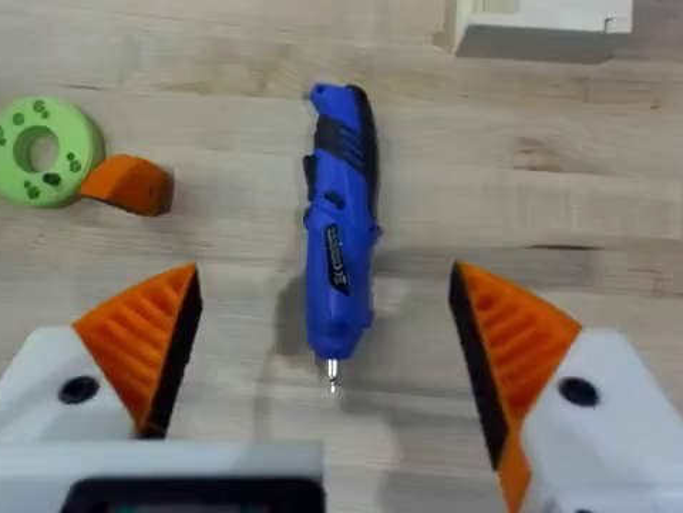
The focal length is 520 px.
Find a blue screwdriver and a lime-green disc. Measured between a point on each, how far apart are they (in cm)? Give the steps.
Blue screwdriver: pixel (342, 163), depth ~ 37.8 cm
Lime-green disc: pixel (34, 116), depth ~ 41.0 cm
Difference across the image ~ 24.4 cm
Depth difference = 41.0 - 37.8 = 3.2 cm
Straight-line distance = sqrt(difference across the image**2 + depth difference**2) = sqrt(24.4**2 + 3.2**2) = 24.6 cm
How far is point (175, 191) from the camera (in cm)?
42.1
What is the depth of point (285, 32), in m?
0.427
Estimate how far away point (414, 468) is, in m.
0.396
